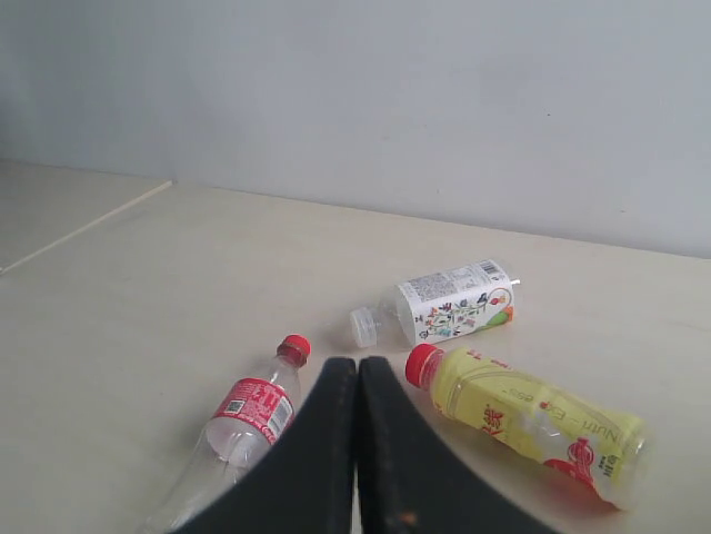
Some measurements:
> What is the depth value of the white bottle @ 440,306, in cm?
56.0
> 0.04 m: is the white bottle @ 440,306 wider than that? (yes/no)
yes
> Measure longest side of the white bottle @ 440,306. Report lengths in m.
0.172
